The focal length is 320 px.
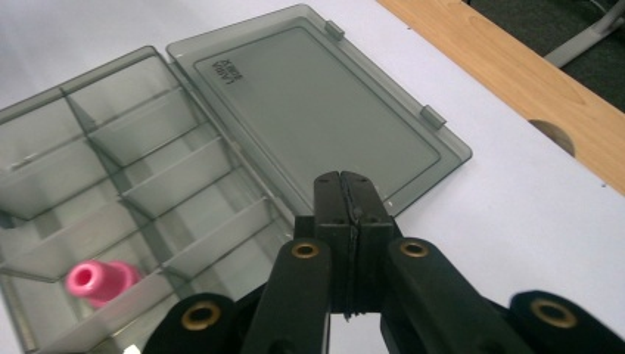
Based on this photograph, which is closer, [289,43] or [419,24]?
[289,43]

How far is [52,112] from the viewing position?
8.32 inches

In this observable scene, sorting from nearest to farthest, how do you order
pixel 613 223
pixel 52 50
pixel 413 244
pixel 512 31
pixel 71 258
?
pixel 413 244, pixel 71 258, pixel 613 223, pixel 52 50, pixel 512 31

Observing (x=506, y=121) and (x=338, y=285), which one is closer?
(x=338, y=285)

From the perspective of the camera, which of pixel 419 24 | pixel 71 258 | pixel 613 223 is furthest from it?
pixel 419 24

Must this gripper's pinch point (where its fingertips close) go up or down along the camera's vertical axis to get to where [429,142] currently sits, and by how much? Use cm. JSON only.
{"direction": "up", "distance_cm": 3.3}

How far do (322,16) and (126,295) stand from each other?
27.2cm

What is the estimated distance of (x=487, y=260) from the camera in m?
0.205

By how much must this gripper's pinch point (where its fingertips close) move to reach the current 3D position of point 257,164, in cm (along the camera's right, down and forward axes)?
(-4.7, -1.5, 11.3)

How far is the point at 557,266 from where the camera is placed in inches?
8.05

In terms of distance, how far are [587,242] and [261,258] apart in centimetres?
21.6

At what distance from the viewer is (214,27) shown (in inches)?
11.55

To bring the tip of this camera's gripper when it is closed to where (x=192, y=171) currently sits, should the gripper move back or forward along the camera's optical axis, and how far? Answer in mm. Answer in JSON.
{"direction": "forward", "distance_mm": 86}

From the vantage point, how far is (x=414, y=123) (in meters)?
0.250

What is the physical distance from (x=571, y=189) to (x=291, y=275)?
0.254 m

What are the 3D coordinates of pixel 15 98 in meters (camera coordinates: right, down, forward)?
(-0.235, -0.062, 0.252)

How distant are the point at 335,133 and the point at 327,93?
39 mm

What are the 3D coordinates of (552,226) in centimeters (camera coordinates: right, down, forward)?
(16.3, 3.4, 21.6)

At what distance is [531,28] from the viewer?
1277mm

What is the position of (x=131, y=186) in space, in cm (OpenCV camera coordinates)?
(-12.4, 0.7, 22.0)

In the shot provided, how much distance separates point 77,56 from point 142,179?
0.466ft

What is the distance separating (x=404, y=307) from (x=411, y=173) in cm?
18.0

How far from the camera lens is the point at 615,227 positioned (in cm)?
21.8

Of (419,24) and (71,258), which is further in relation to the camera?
(419,24)

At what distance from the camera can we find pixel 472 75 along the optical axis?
0.980 feet

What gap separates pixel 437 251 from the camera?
69 mm

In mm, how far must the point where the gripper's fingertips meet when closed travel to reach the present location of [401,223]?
117
